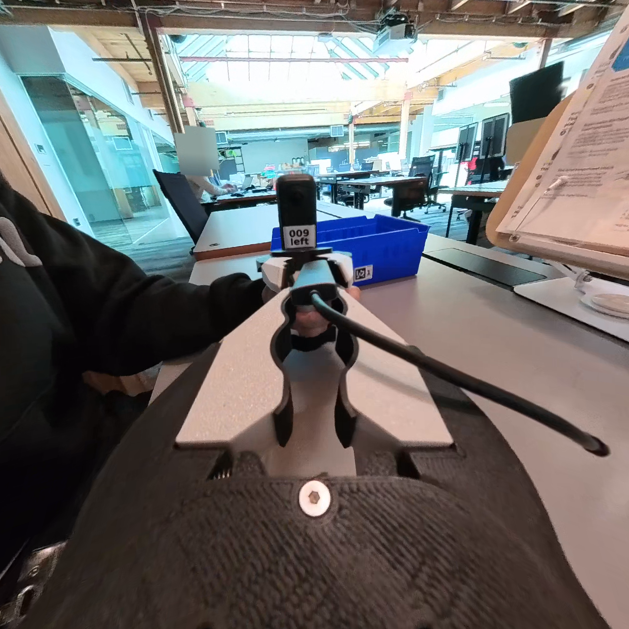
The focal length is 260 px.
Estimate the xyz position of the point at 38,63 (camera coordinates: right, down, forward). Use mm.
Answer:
(-3600, -3275, 3442)

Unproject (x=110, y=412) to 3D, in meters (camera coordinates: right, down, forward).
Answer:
(-0.272, 0.131, 0.351)

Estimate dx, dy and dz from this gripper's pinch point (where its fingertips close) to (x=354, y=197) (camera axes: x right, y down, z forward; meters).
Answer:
(0.658, -1.915, 4.207)

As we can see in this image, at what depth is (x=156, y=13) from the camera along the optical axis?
3.59m

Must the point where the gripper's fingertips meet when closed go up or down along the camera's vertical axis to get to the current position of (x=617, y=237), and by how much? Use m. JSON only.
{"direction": "up", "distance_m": 0.073}

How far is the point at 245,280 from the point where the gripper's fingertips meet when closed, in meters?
0.24

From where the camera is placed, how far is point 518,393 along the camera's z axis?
26.9 cm

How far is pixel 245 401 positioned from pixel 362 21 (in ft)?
21.16

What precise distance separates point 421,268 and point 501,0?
717.0 centimetres

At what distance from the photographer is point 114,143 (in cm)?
472.8

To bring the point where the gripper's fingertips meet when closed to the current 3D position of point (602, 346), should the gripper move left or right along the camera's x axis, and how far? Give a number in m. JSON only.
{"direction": "right", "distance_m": 0.352}

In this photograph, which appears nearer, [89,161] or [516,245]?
[516,245]

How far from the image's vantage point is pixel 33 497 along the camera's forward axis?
0.23 metres

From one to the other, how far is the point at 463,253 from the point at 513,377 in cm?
48.1

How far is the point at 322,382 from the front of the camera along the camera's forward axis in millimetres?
305

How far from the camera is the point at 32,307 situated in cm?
26.6

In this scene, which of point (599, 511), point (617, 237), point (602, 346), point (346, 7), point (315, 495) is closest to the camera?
point (315, 495)

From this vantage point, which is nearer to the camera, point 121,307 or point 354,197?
point 121,307

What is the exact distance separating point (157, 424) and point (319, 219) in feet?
3.93

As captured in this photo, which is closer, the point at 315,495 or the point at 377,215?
the point at 315,495

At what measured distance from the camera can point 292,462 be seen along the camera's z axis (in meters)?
0.22

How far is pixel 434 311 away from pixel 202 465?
0.44 metres

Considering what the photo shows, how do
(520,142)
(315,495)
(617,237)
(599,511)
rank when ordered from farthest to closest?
(520,142), (617,237), (599,511), (315,495)

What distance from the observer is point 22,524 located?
0.726 feet

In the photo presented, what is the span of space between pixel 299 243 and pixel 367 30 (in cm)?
611.3

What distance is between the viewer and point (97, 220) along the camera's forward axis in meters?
4.49

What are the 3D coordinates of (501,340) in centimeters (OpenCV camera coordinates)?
(24.8, 3.4, 35.0)
